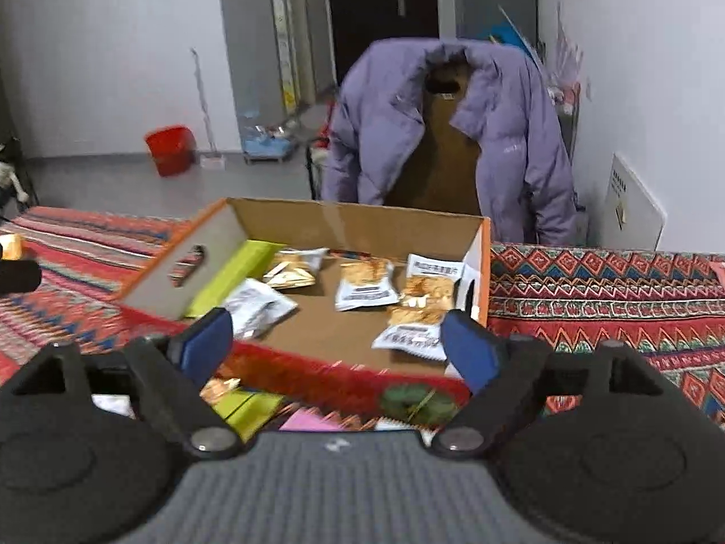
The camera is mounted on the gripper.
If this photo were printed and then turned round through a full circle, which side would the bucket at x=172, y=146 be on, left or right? left
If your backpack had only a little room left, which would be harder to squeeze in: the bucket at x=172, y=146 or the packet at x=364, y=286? the bucket
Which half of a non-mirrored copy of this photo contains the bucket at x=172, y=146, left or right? left
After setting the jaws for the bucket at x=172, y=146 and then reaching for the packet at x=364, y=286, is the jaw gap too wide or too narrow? too wide
